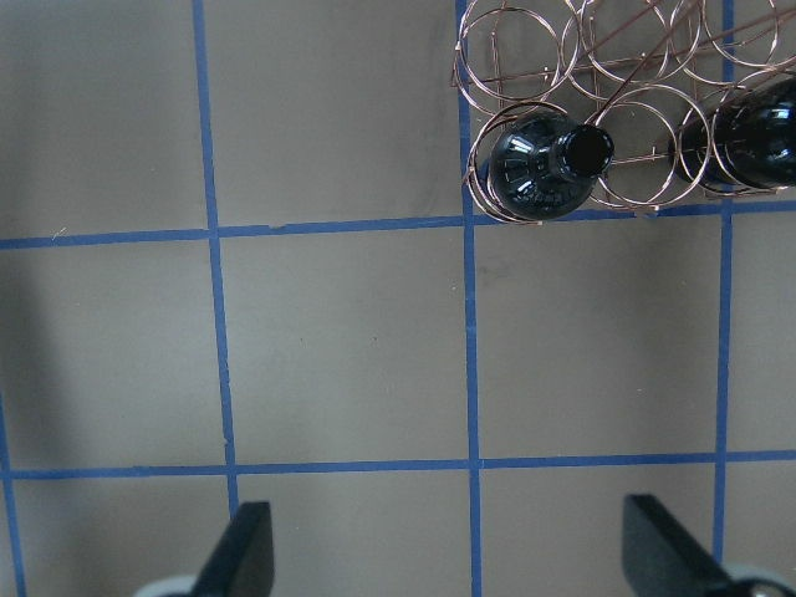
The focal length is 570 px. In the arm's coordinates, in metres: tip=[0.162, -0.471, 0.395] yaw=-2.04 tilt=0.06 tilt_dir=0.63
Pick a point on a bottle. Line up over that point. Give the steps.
Bottle: at (542, 168)
Spot straight below the gripper: (438, 332)
Error right in the picture ≈ 0.065 m
Error up in the picture ≈ 0.125 m
Picture right, in the arm's axes = (cos(yaw), sin(yaw)) = (cos(-2.04), sin(-2.04)) = (-0.452, -0.892)
Picture up, in the arm's axes = (-sin(yaw), cos(yaw)) = (0.892, -0.452)
Move = error right × picture right + error up × picture up = 0.065 × (-0.452, -0.892) + 0.125 × (0.892, -0.452) = (0.082, -0.114) m
New position = tip + move = (0.162, -0.471) + (0.082, -0.114) = (0.244, -0.585) m
Distance to move = √(0.082² + (-0.114)²) = 0.140 m
Lined up before moving (within 0.02 m)? 0.140 ≥ 0.02, so no
